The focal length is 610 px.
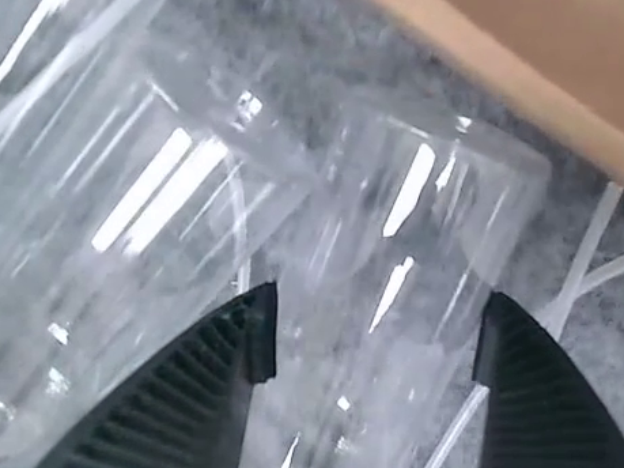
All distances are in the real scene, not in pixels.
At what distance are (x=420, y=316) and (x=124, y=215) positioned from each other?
76 mm

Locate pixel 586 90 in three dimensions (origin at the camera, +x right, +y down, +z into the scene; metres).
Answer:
(0.059, -0.031, 0.129)

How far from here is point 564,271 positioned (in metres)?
0.147

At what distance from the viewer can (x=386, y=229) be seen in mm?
146

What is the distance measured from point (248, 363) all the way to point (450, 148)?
6.6 centimetres

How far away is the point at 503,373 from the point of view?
105 millimetres

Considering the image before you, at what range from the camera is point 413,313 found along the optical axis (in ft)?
0.503

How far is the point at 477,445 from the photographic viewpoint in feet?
0.541

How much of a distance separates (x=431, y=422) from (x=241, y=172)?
8.3cm

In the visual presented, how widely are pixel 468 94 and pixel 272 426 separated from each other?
9.9cm

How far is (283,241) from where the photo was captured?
0.148 m

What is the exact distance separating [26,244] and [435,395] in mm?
108

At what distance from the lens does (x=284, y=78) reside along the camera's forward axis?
135 millimetres

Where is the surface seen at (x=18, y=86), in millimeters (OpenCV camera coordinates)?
(-65, -33, 139)

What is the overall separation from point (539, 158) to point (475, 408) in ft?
0.222

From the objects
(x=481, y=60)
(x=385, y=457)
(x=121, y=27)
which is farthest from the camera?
(x=385, y=457)

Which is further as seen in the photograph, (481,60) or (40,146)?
(40,146)

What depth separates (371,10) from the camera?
130 mm

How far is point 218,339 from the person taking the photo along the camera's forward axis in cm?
11.4

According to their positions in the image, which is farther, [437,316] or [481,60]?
[437,316]

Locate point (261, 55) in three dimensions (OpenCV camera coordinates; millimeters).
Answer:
(-11, -39, 134)

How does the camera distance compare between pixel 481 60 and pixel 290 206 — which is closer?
pixel 481 60

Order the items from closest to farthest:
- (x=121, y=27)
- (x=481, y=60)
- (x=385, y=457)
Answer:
(x=481, y=60) → (x=121, y=27) → (x=385, y=457)
